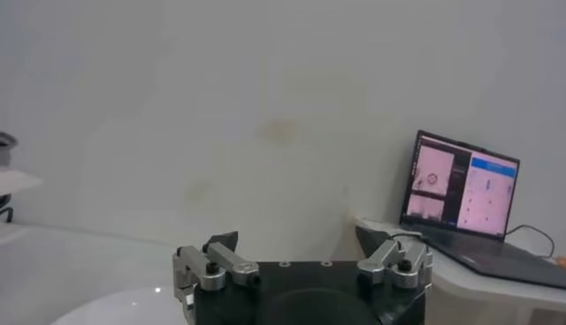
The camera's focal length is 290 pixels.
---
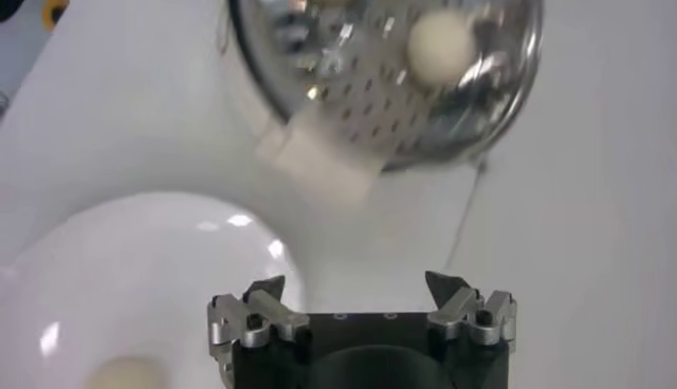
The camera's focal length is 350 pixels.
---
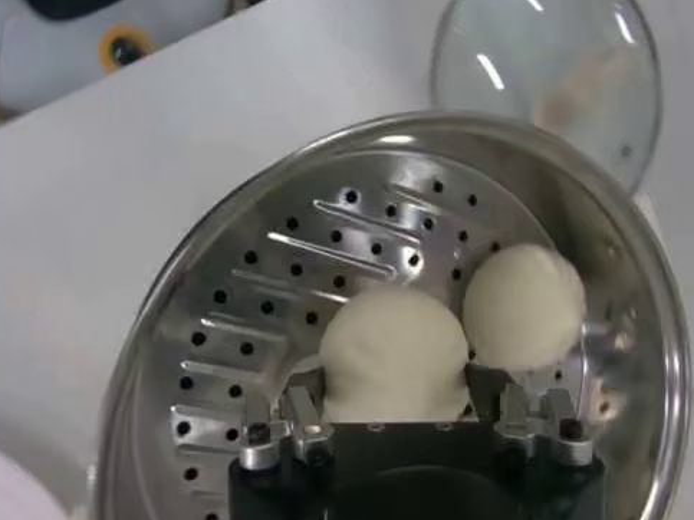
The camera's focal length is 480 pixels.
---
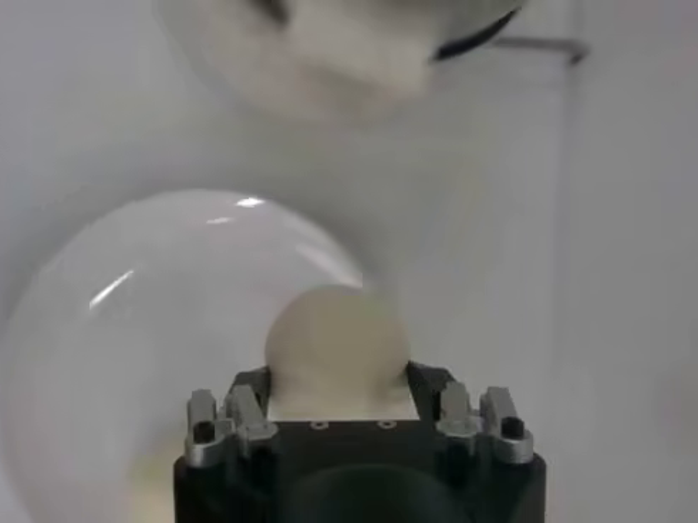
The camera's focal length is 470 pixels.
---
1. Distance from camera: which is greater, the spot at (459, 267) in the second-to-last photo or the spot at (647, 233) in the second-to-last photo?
the spot at (459, 267) in the second-to-last photo
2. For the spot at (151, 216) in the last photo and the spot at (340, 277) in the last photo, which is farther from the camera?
the spot at (340, 277) in the last photo
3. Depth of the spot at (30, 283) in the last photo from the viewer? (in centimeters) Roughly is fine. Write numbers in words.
thirty-five centimetres
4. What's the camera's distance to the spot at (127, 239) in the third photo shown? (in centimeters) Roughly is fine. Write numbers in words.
thirty-seven centimetres
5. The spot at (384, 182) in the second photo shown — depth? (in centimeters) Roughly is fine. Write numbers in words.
fifty-two centimetres
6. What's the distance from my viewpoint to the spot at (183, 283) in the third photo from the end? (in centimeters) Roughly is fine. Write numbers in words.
forty centimetres
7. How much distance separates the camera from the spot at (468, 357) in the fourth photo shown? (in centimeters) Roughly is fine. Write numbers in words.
forty-eight centimetres
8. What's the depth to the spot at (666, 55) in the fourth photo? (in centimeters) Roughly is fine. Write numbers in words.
forty-six centimetres
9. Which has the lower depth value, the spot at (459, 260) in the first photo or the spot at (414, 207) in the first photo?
the spot at (459, 260) in the first photo
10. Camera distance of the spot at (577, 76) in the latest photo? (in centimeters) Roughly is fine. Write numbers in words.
fifty-five centimetres
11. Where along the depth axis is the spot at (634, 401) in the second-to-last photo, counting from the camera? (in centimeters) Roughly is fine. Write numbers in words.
twenty-eight centimetres
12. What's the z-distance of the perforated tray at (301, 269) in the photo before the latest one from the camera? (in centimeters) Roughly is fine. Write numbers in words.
twenty-five centimetres
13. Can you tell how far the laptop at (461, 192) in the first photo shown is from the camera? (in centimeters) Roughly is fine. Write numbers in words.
seventy-seven centimetres
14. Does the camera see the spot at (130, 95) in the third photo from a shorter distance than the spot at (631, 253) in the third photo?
no
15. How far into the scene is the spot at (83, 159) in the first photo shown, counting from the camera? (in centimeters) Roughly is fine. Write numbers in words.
sixty-one centimetres
